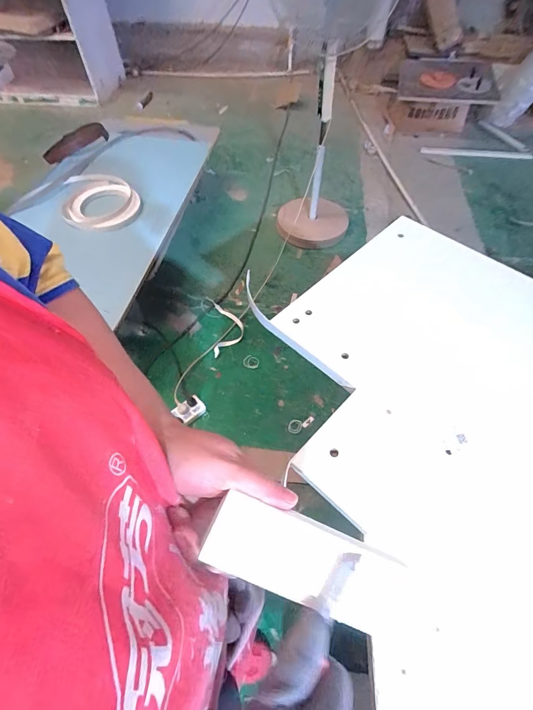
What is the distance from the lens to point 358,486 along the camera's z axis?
42.4 cm

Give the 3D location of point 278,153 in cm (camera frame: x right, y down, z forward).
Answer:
(7.7, -126.5, 221.7)

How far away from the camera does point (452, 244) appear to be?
67.5 cm

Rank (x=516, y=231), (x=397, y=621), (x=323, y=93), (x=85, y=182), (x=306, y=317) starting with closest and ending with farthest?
(x=397, y=621)
(x=306, y=317)
(x=323, y=93)
(x=85, y=182)
(x=516, y=231)

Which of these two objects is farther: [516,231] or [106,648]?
[516,231]

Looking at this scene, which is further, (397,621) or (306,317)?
(306,317)

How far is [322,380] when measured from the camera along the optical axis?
1428mm

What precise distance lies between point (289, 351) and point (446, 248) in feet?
2.924

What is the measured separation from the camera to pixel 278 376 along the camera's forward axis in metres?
1.472

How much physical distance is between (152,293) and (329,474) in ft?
4.601

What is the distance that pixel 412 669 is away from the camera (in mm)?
337

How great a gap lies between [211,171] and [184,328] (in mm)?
1109

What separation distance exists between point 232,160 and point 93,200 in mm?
942

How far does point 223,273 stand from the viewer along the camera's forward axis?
176.9 cm

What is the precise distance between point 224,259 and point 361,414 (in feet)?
4.933

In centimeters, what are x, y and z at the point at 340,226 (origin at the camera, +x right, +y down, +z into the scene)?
(37.9, -65.6, 180.8)

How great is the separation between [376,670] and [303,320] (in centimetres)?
42.4

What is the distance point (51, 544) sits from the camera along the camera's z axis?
0.423 ft

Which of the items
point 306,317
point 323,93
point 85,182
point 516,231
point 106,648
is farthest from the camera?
point 516,231

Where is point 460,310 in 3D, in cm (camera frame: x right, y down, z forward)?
(36.5, -8.3, 66.4)

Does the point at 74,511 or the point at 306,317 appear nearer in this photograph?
the point at 74,511

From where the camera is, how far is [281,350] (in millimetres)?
1514

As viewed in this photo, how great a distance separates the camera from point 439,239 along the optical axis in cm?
67.5
